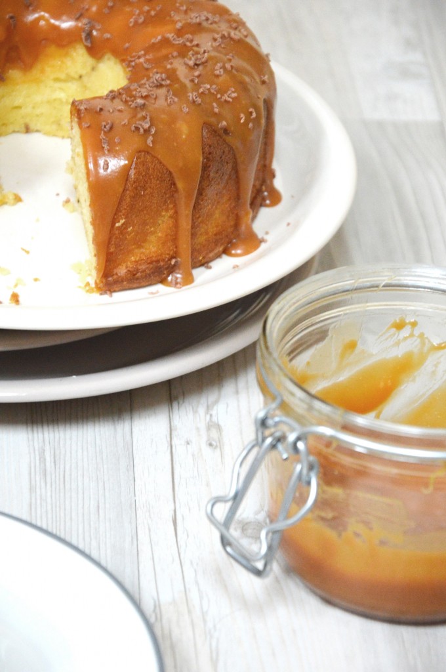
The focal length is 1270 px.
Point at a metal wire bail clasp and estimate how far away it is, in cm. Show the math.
Location: (239, 488)
Endpoints: (244, 566), (279, 394)
Apparent size = √((279 - 244)² + (566 - 394)²) = 176 px
Actual size ≈ 6.0 cm
Distance = focal length × actual size / apparent size = 1270 × 6.0 / 176 = 43.3 cm
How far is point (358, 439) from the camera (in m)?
0.44
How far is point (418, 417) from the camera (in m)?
0.52
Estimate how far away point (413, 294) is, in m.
0.53
